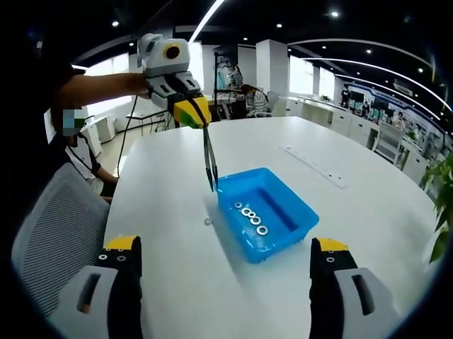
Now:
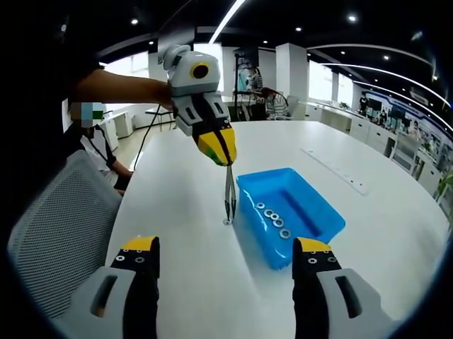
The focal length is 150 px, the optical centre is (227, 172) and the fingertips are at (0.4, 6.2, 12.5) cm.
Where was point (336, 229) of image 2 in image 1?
[310, 225]
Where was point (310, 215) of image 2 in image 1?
[286, 211]
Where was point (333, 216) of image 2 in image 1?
[307, 212]
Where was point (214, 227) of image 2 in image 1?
[195, 229]
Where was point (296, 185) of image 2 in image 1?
[272, 183]
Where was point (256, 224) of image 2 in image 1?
[234, 223]
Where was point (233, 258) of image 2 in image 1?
[215, 255]
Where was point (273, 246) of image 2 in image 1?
[251, 242]
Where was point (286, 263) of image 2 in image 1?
[264, 257]
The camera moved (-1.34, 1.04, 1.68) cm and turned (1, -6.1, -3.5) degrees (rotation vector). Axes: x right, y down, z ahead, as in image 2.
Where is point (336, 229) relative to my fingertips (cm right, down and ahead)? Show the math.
In image 1: (310, 225)
Lens distortion: too large to triangulate
Depth by eye ≈ 15.2 cm
Right of the camera ≈ 14.8 cm
Down from the camera ≈ 7.8 cm
From the fingertips = (right, down, depth) - fingertips = (14.8, 7.8, 15.2) - (0.4, 6.2, 12.5) = (14.4, 1.6, 2.7) cm
Between the fingers? no
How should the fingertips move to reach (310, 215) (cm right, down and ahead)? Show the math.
In image 1: (286, 211)
Lens distortion: too large to triangulate
Depth by eye ≈ 22.9 cm
Right of the camera ≈ 14.7 cm
Down from the camera ≈ 7.5 cm
From the fingertips = (right, down, depth) - fingertips = (14.7, 7.5, 22.9) - (0.4, 6.2, 12.5) = (14.3, 1.3, 10.4) cm
Between the fingers? no
